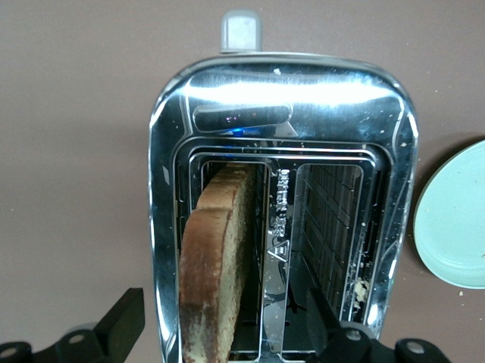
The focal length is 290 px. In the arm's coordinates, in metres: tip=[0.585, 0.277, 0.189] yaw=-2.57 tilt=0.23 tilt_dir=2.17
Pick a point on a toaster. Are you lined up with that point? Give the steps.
Toaster: at (326, 128)
Spot straight below the gripper: (226, 295)
Error right in the image ~ 0.054 m
Error up in the image ~ 0.090 m
Image right, in the arm's axes = (cos(yaw), sin(yaw)) = (cos(-2.57), sin(-2.57)) = (-0.841, -0.541)
Image up, in the arm's axes = (-sin(yaw), cos(yaw)) = (0.541, -0.841)
Move = error right * image right + error up * image up = 0.054 * (-0.841, -0.541) + 0.090 * (0.541, -0.841) = (0.003, -0.105) m
Goal = tip + move = (0.585, 0.277) + (0.003, -0.105) = (0.588, 0.172) m
Length of the move = sqrt(0.003**2 + (-0.105)**2) = 0.105 m
Lined up (within 0.02 m)? 0.105 >= 0.02, so no
